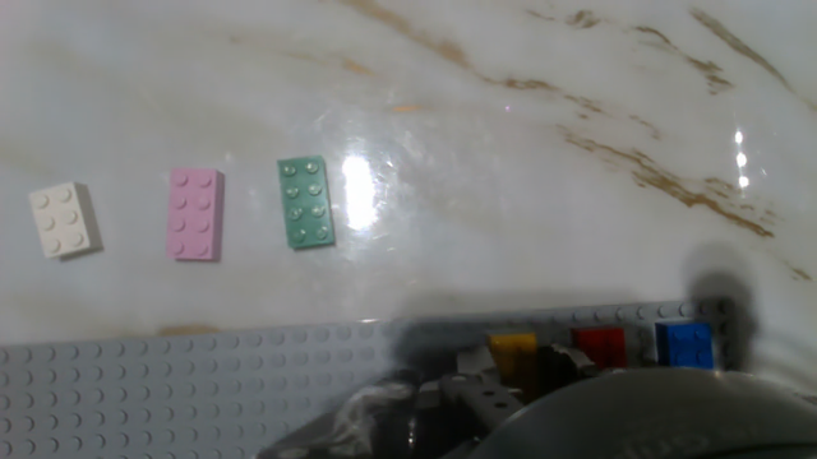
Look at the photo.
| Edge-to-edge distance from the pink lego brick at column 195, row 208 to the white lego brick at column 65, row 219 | 24 mm |
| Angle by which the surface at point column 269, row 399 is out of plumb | 89 deg |
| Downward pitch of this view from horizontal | 86 deg |
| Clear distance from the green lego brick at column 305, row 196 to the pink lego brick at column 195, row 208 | 20 mm |
